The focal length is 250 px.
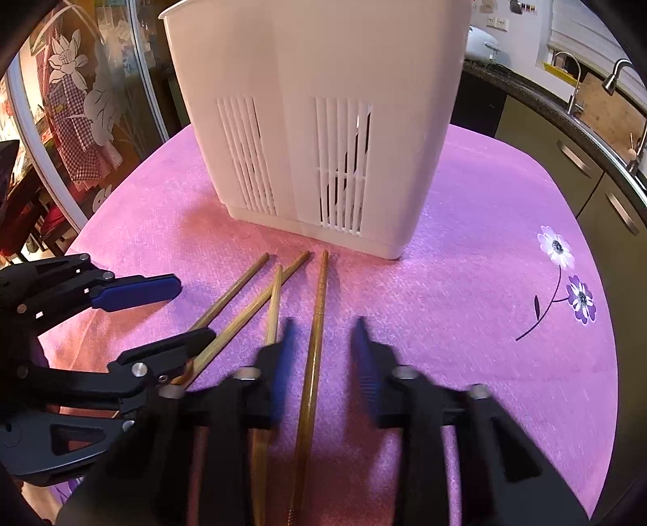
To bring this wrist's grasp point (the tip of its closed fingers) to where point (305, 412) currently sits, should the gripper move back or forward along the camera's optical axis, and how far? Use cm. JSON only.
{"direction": "back", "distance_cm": 2.4}

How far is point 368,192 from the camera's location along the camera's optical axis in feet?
0.377

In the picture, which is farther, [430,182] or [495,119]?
[495,119]

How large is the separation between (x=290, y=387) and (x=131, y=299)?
0.347 feet

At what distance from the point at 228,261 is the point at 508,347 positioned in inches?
7.47

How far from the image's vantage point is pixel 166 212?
19.3 centimetres

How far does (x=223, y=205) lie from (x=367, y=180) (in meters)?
0.132

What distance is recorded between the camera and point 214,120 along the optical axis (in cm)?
10.6

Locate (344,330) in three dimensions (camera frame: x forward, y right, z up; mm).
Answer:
(130, 13, -34)

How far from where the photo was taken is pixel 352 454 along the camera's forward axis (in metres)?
0.092

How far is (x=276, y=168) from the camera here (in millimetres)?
123

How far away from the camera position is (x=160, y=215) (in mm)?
191

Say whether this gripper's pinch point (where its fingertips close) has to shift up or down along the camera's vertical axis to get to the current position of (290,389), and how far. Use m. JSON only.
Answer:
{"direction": "down", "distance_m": 0.024}

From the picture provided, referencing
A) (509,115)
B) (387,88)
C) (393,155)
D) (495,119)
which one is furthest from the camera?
(495,119)

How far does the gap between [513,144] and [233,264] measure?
0.866m

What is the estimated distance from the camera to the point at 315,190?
12.7cm

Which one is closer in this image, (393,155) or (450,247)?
(393,155)

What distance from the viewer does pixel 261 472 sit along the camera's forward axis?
85mm

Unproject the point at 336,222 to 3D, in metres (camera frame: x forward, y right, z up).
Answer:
(0.142, 0.009, 0.026)

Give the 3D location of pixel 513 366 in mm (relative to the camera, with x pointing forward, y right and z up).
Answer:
(108, 117, -60)

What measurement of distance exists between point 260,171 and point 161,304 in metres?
0.107

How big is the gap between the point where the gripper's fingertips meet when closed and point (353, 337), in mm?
16

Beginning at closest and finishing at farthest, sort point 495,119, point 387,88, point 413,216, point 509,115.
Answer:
point 387,88
point 413,216
point 509,115
point 495,119

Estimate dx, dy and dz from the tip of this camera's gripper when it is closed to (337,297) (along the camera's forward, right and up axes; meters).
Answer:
(0.012, 0.008, 0.019)

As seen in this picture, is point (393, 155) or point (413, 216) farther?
point (413, 216)

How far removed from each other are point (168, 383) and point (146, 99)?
4.348 ft

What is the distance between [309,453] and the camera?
9.3cm
